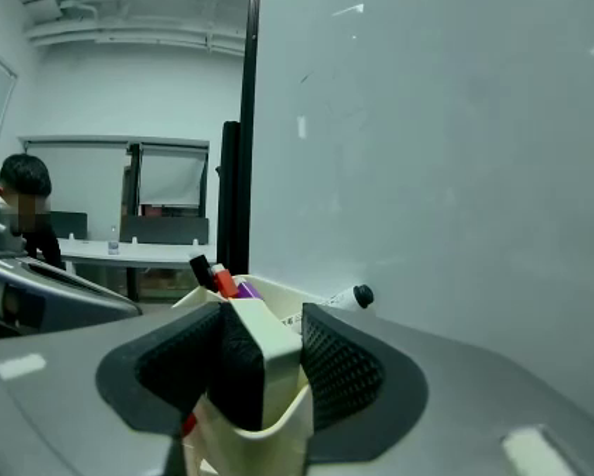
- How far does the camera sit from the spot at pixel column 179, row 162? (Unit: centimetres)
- ~193.8 cm
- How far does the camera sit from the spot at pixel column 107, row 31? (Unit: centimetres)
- ~95.6 cm
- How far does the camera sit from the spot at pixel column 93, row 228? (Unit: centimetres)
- ~154.0 cm
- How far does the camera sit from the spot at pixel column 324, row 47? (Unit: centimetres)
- ~14.4 cm
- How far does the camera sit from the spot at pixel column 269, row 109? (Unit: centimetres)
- ~18.6 cm
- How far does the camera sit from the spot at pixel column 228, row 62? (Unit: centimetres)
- ~174.0 cm
